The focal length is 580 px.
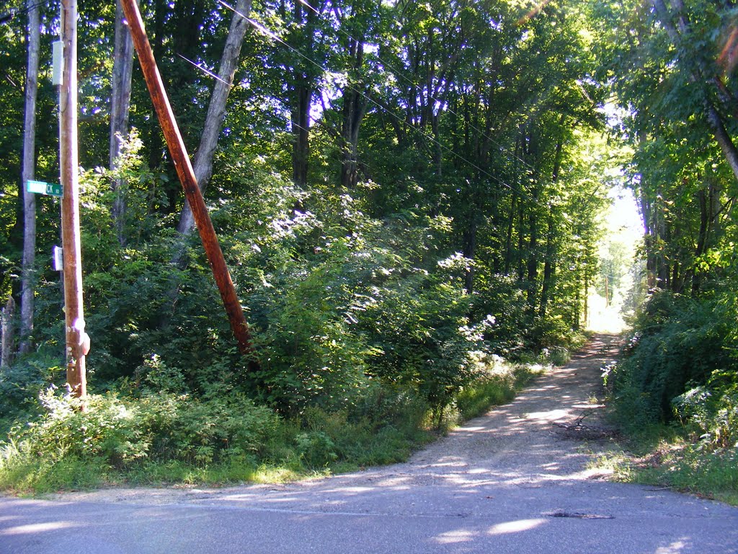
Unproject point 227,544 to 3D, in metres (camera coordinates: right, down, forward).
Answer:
(-1.20, 2.27, 4.94)

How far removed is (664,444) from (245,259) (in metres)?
10.1

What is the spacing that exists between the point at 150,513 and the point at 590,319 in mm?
68846

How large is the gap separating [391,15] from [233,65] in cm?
1008

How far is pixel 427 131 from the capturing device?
28516 millimetres

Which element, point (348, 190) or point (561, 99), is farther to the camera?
point (561, 99)

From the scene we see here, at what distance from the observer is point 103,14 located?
19.5 meters

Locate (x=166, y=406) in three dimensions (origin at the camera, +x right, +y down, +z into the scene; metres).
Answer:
(-3.30, 2.11, 9.48)

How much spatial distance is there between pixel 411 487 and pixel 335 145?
61.3 feet

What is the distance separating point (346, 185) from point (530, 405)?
11.0 metres

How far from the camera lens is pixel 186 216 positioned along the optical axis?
1559 cm

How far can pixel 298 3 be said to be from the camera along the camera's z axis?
22078 mm

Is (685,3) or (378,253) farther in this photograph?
(378,253)

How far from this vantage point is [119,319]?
40.7 ft

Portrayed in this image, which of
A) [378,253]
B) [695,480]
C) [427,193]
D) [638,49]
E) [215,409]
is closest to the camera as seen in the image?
[695,480]

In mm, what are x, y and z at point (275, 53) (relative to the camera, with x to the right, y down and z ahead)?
(-3205, -7685, 20016)

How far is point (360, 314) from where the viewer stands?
15.6 meters

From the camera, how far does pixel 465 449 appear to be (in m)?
12.6

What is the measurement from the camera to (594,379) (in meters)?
24.0

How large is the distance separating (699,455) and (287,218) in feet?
39.6

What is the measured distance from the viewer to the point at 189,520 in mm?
5656

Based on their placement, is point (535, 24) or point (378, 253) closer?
point (378, 253)

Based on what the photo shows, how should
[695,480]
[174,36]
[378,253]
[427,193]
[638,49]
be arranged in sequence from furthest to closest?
[427,193] → [174,36] → [378,253] → [638,49] → [695,480]
